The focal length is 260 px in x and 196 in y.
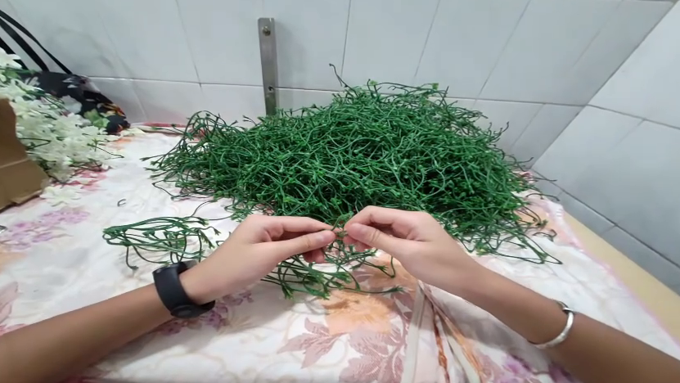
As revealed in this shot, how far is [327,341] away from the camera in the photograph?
0.585ft

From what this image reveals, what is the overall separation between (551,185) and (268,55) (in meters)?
0.75

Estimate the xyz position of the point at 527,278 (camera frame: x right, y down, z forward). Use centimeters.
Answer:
(19.3, 12.1, 26.5)

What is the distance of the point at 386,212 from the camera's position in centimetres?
20.2

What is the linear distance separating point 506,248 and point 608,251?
0.459ft

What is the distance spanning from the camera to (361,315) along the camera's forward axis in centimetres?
20.1

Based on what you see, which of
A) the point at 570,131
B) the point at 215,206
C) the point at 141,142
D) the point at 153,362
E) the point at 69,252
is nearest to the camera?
the point at 153,362

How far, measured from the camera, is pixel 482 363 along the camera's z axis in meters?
0.17

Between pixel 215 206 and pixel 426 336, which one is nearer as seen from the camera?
pixel 426 336

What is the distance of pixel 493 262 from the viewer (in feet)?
0.94

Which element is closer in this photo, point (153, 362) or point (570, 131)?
point (153, 362)

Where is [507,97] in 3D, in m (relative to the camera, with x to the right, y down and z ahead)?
(0.356, -0.257, 0.636)

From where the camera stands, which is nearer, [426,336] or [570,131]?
[426,336]

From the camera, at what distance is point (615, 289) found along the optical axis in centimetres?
26.3

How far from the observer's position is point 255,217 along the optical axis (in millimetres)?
186

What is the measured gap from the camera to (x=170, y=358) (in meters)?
0.16

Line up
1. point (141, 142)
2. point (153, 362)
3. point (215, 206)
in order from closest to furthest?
point (153, 362) → point (215, 206) → point (141, 142)

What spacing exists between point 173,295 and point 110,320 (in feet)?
0.13

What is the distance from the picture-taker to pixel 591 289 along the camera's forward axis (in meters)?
0.26

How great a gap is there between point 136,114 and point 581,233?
0.91 metres

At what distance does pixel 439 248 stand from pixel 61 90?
2.314ft

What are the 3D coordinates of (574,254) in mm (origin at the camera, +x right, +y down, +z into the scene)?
(271, 100, 307)

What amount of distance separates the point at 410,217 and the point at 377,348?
5.34 inches
